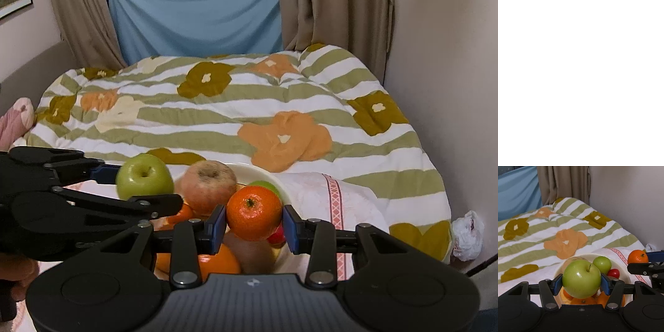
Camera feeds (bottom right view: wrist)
Give me the range from the camera to the wall at (639, 197). Round it.
70 cm

The mandarin at (637, 256) further away than the small green fruit at (602, 264)?
No

Between pixel (623, 324) and pixel (591, 245), how much farther out is the latter? Round it.
61 cm

is the camera less than 30 cm away from the red tomato at (613, 273)
Yes

Let me know the depth of pixel (623, 331). Round it.
4 cm

Tell me how far into the scene the green apple at (581, 278) sits, measured from the camera. Round it.
12 cm

Roughly how far is the mandarin at (637, 256) from the small green fruit at (602, 264) in the actual scene? Round it.
12 cm

Pixel (579, 294): less than 5 cm from camera?
No

